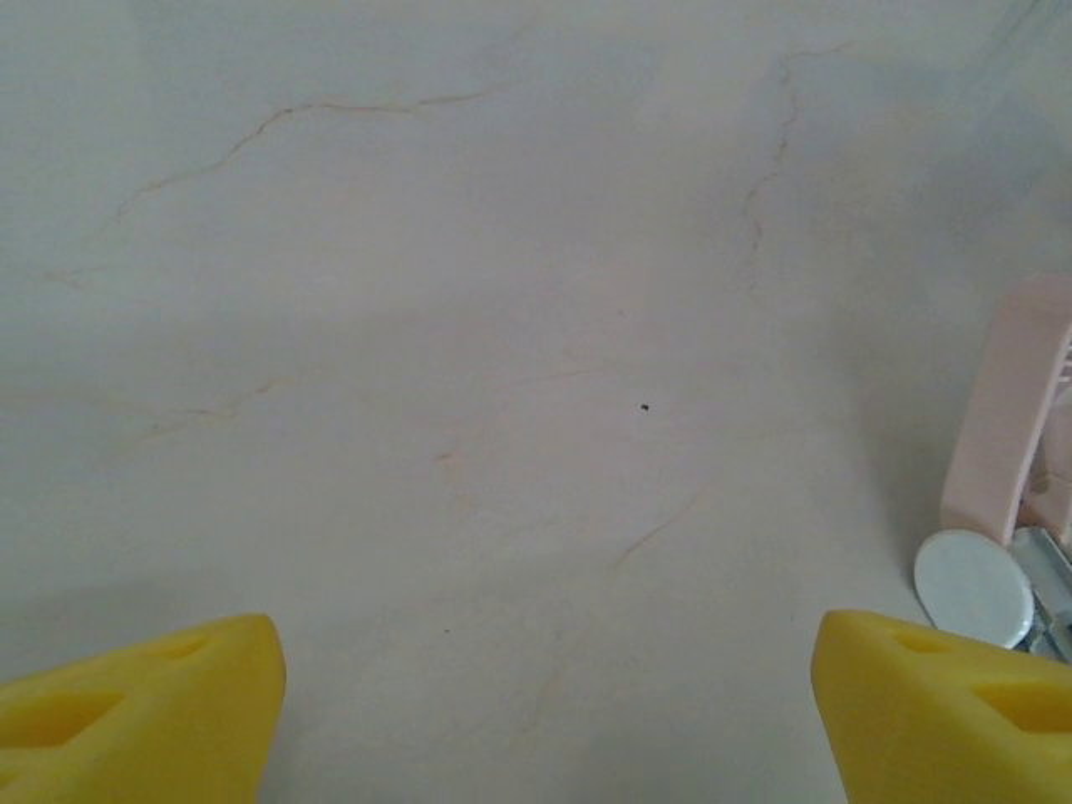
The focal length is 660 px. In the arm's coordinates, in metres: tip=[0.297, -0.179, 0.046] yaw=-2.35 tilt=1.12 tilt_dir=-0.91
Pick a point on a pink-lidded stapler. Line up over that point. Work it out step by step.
Pink-lidded stapler: at (995, 570)
Going straight down, the gripper lands at: (499, 703)
Gap right in the image ≈ 0.100 m
Gap up in the image ≈ 0.026 m
Image right, in the arm's axes = (cos(yaw), sin(yaw)) = (cos(-2.35), sin(-2.35)) = (-0.703, -0.711)
Image up, in the arm's axes = (-sin(yaw), cos(yaw)) = (0.711, -0.703)
Move = gap right × image right + gap up × image up = 0.100 × (-0.703, -0.711) + 0.026 × (0.711, -0.703) = (-0.052, -0.089) m
Target = tip + move = (0.297, -0.179) + (-0.052, -0.089) = (0.245, -0.268) m
Length of the move = √((-0.052)² + (-0.089)²) = 0.103 m
Lined up before moving (within 0.02 m)? 0.103 ≥ 0.02, so no
